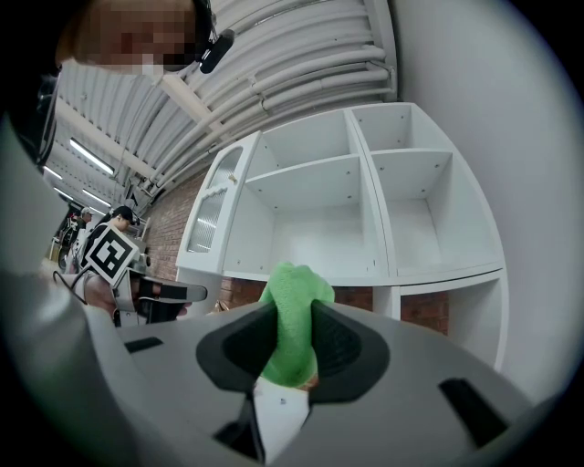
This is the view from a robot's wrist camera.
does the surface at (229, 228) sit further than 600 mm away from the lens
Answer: No.
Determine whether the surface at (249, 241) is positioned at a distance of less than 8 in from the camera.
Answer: No.
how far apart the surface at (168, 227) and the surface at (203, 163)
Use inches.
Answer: approx 38.4 in
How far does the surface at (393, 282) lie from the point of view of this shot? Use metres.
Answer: That's 0.206 m.
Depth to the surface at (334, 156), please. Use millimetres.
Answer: That's 658 mm.
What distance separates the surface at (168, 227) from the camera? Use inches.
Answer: It's about 57.3 in away.
